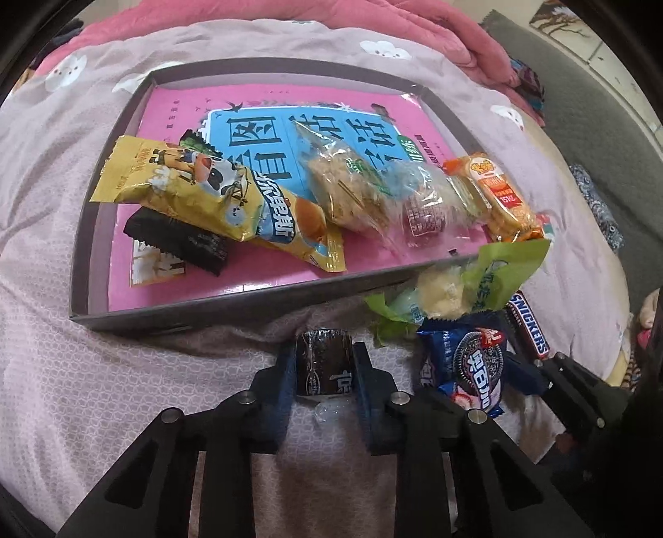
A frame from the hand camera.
farther object (the green packet near x=497, y=272 | the shallow grey tray near x=232, y=304): The green packet
the yellow cow-print packet near x=206, y=194 distance from viewpoint: 8.0 centimeters
distant one of the blue Oreo packet near x=473, y=364, the bed near x=124, y=414: The blue Oreo packet
straight-line distance the black packet near x=178, y=244 to the green packet near x=497, y=272: 15.9 centimeters
straight-line distance the blue Oreo packet near x=473, y=364 to the yellow cow-print packet near x=206, y=194: 14.1 centimeters
